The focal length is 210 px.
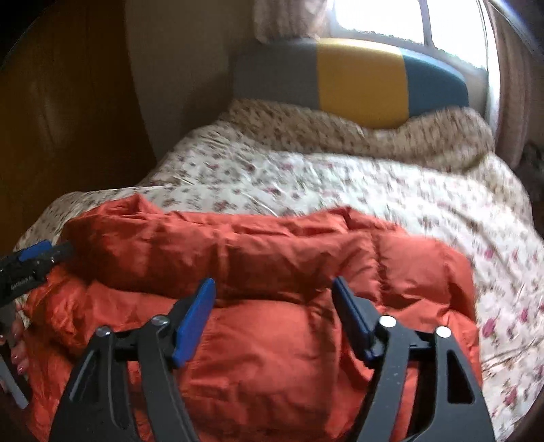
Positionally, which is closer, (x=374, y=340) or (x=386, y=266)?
(x=374, y=340)

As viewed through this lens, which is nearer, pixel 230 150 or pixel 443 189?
pixel 443 189

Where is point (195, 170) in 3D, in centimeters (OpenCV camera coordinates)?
(-19.7, -15.1, 50.6)

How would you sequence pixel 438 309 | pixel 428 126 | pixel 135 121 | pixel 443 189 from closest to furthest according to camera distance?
1. pixel 438 309
2. pixel 443 189
3. pixel 428 126
4. pixel 135 121

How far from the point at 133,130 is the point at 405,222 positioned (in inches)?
68.12

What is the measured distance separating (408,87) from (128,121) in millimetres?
1734

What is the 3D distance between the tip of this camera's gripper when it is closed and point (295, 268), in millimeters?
18

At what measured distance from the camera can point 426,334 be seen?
0.06m

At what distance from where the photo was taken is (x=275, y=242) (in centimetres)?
14.2

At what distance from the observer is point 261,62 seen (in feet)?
2.23

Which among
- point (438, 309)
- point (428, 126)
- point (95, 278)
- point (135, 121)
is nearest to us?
point (438, 309)

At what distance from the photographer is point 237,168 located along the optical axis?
0.51 m

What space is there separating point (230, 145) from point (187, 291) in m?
0.59

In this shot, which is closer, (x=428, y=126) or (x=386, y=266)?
(x=386, y=266)

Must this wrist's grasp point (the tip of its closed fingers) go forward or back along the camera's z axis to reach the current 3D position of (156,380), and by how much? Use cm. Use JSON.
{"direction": "back", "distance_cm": 8.7}

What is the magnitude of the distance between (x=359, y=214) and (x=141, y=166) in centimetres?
170.1

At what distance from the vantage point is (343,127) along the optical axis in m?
0.67

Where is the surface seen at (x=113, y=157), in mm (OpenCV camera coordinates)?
(-1102, -493, 1085)

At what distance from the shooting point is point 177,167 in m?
0.50

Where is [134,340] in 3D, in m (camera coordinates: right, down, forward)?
(-0.054, 0.045, 0.061)

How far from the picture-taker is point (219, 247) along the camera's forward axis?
0.466 ft

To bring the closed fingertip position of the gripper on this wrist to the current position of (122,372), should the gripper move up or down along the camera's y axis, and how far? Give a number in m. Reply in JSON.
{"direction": "down", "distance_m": 0.019}

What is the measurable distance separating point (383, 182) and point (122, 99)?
1.68 m

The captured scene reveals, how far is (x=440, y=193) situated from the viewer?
1.241 ft

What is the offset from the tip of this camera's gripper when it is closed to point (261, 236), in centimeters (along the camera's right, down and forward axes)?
(-0.8, -3.0, 2.1)

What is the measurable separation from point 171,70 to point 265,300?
5.025 ft

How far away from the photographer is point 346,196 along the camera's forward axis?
0.960 feet
